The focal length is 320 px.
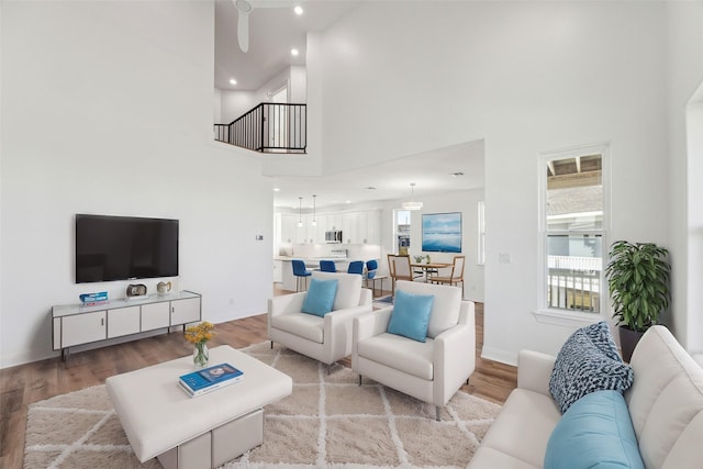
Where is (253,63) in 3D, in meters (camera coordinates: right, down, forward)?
(-2.16, -3.77, 7.08)

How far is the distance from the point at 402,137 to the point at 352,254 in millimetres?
5980

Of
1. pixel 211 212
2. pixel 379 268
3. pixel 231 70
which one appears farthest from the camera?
pixel 379 268

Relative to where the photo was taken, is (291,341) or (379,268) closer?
(291,341)

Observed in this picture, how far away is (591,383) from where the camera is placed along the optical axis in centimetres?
140

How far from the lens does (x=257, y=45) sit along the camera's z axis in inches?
254

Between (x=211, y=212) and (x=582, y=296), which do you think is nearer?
(x=582, y=296)

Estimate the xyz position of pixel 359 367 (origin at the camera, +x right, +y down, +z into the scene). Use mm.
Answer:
(73, 1177, 2852)

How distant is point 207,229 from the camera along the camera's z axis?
500 cm

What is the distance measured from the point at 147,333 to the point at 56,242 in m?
1.58

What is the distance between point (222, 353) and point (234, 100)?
7.53 metres

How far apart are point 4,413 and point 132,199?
256cm

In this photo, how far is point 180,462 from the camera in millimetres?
1734

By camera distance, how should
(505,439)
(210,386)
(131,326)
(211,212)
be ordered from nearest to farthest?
(505,439)
(210,386)
(131,326)
(211,212)

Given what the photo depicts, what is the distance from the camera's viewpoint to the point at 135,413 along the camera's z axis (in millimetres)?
1748

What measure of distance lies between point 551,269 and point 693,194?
135 centimetres

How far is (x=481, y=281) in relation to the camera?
731cm

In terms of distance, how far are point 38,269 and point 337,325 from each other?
3.38 meters

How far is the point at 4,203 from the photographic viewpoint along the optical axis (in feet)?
11.0

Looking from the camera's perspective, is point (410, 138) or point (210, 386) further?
point (410, 138)

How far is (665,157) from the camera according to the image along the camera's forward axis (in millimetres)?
2666

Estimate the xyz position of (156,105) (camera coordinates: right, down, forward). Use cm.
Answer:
(-271, -179, 447)

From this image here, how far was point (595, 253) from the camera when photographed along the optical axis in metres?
3.14
